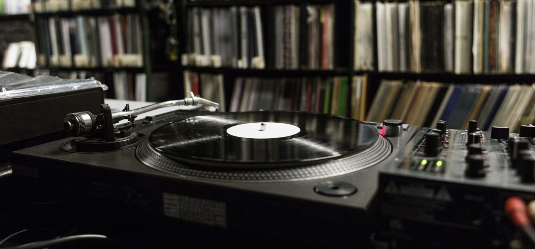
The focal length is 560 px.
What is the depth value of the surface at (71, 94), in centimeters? Estimated at 80.7 centimeters.
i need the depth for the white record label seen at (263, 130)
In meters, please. Looks like 0.765 meters.
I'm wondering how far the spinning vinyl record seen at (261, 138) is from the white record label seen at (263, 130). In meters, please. It comes to 0.052 meters.
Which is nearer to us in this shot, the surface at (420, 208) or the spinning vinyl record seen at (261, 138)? I'd say the surface at (420, 208).
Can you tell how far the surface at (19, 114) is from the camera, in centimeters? I'd say 73.5 centimeters.
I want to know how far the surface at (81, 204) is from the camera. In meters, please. The depth is 0.682 meters.
